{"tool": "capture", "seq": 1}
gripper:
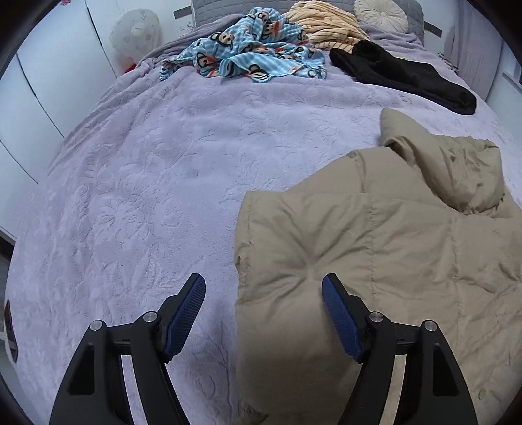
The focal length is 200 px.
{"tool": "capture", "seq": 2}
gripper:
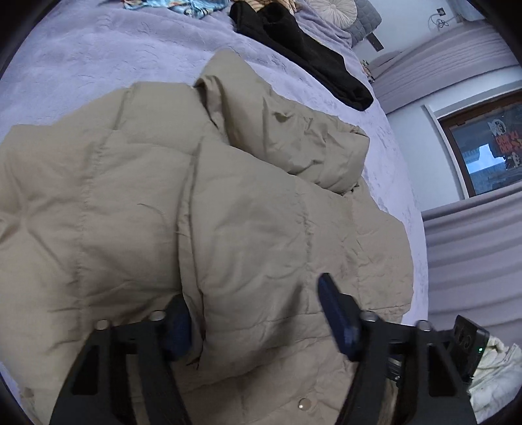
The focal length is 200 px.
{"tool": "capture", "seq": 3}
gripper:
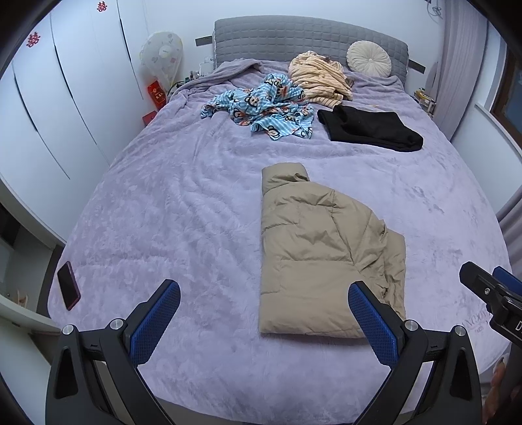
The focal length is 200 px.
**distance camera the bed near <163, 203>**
About 529 mm.

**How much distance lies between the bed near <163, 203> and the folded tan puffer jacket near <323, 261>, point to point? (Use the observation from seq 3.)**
About 452 mm.

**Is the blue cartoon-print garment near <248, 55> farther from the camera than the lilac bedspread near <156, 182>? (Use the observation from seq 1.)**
Yes.

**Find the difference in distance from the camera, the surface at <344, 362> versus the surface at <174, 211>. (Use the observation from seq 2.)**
About 82 mm.

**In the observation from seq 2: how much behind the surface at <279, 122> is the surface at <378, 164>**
About 290 mm.

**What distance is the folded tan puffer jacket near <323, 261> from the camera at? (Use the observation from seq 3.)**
About 328 mm.

